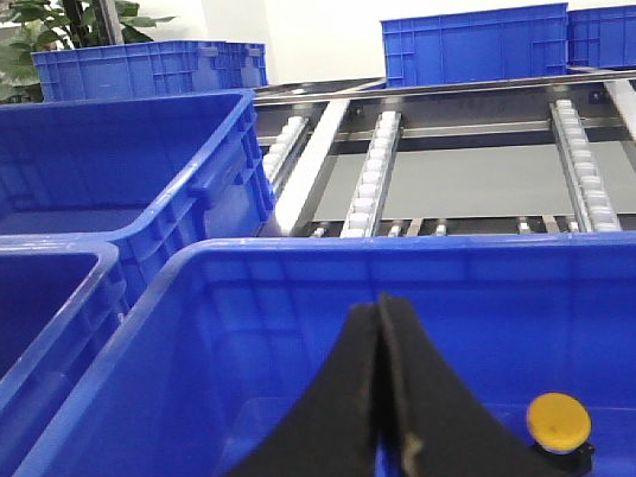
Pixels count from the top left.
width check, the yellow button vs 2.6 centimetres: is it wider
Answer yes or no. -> Yes.
